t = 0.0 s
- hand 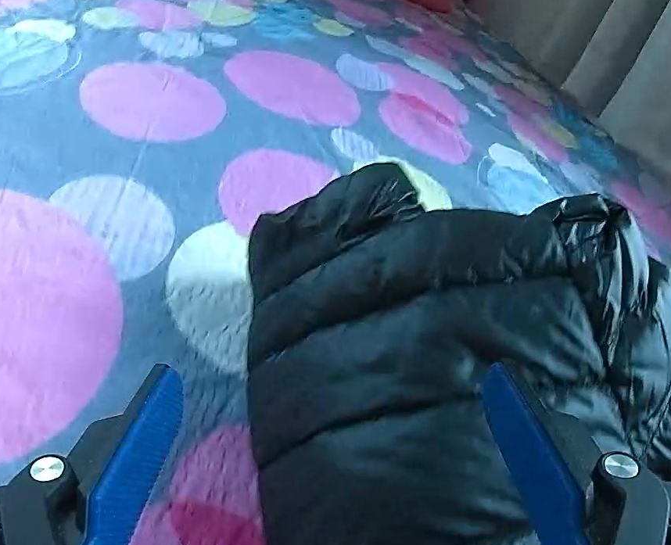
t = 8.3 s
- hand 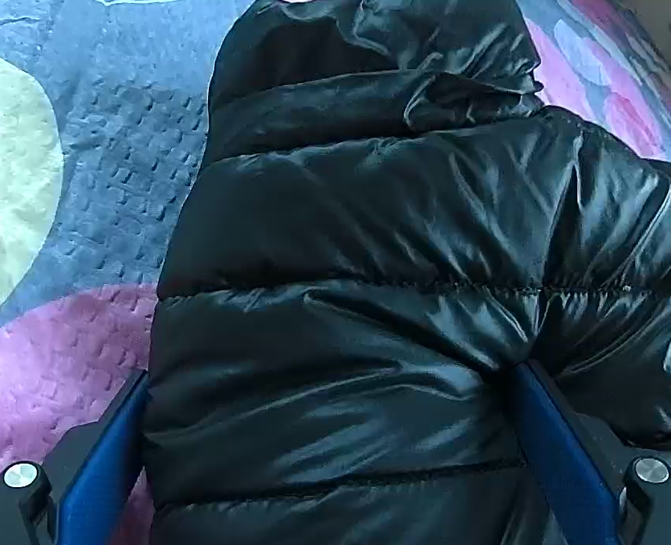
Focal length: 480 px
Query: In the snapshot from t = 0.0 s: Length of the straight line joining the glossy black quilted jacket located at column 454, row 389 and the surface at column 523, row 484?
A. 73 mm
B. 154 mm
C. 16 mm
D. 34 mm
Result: A
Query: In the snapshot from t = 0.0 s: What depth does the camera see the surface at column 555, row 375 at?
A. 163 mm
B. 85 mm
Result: A
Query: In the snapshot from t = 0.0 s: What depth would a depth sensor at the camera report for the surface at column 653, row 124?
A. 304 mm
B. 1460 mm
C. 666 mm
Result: C
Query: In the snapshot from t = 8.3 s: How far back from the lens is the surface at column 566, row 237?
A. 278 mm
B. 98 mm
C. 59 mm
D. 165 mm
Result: B
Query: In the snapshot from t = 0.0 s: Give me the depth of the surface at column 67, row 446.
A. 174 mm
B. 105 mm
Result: A
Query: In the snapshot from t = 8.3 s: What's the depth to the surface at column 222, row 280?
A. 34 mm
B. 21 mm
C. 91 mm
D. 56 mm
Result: C
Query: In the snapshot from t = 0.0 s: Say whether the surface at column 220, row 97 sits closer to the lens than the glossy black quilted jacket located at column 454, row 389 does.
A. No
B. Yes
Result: A
